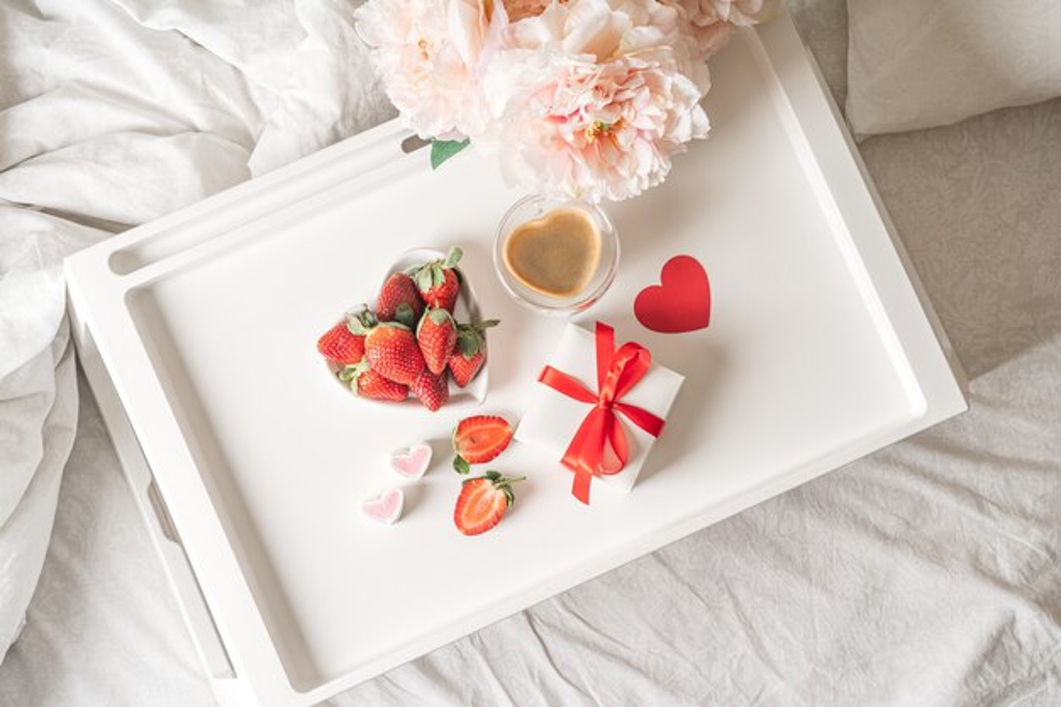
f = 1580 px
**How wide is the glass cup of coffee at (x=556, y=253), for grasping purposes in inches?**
around 3.5in

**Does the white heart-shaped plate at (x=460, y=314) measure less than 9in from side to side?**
yes

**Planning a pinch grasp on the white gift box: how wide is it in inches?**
around 3.7in

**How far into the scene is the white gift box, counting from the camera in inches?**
around 43.7in

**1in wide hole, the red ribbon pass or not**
no

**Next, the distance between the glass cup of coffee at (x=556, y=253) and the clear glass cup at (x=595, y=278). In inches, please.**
around 1.3in

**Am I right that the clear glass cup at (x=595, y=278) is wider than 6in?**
no

